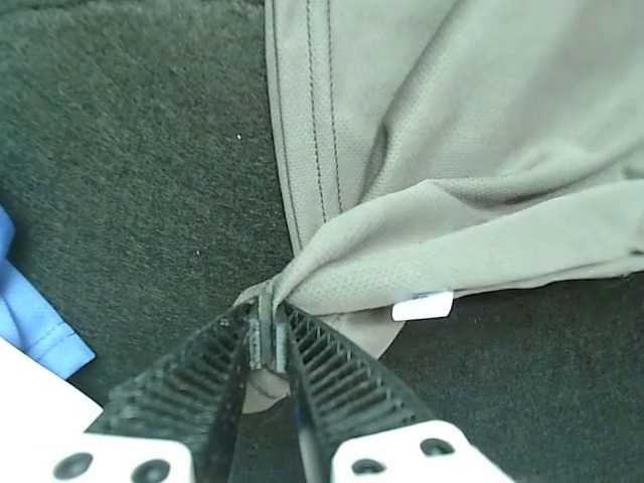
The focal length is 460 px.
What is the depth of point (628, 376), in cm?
18.7
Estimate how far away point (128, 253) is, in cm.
17.3
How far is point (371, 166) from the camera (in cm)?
15.5
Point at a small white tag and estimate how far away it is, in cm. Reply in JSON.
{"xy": [423, 307], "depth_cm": 15.0}
